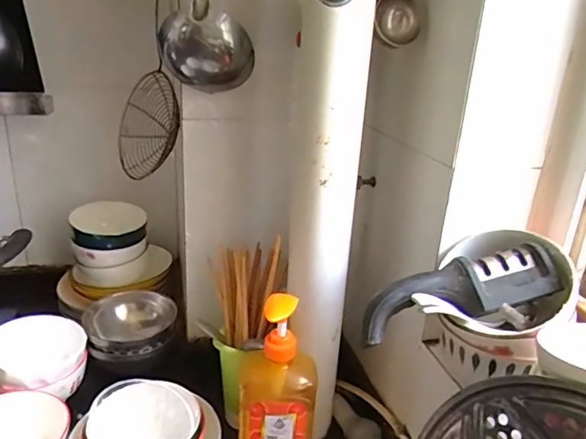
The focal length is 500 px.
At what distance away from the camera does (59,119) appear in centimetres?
107.8

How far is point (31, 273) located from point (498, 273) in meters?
0.915

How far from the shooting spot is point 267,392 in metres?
0.562

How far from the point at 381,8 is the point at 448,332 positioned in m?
0.377

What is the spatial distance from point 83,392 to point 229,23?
0.625m

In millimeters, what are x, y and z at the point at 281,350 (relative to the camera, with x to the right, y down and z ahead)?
(-13, 146, 552)

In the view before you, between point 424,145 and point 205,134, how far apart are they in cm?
40.6

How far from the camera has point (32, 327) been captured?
732 millimetres

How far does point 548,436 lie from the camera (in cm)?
36.7

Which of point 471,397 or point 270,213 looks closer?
point 471,397

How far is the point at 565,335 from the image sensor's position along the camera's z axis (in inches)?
17.42

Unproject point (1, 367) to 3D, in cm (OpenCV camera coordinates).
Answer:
(-38.5, 19.7, 65.7)

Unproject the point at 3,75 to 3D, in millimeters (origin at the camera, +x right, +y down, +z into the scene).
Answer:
(-584, -290, 1001)

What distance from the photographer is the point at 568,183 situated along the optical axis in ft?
1.744

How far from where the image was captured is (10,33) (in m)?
0.982

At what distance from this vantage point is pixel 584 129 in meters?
0.506

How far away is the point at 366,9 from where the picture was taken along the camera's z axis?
1.772ft

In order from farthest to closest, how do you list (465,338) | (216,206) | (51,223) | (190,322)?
(51,223) → (216,206) → (190,322) → (465,338)

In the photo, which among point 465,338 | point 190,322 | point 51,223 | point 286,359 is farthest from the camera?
point 51,223

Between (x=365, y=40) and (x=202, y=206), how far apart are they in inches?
20.73

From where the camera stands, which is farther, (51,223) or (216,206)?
(51,223)

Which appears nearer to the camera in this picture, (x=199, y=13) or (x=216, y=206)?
(x=199, y=13)
